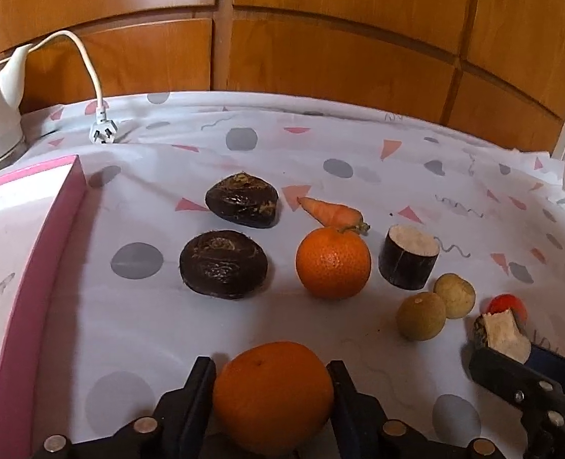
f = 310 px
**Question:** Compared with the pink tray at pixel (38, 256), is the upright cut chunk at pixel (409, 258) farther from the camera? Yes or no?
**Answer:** Yes

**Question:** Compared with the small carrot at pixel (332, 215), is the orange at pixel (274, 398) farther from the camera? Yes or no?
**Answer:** No

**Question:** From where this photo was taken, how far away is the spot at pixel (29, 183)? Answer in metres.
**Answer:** 0.196 metres

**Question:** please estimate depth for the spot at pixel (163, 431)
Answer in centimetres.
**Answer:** 6.4 centimetres

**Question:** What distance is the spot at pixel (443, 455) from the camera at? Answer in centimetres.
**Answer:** 5.8 centimetres

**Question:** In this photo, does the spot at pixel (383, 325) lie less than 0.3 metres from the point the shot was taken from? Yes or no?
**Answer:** Yes

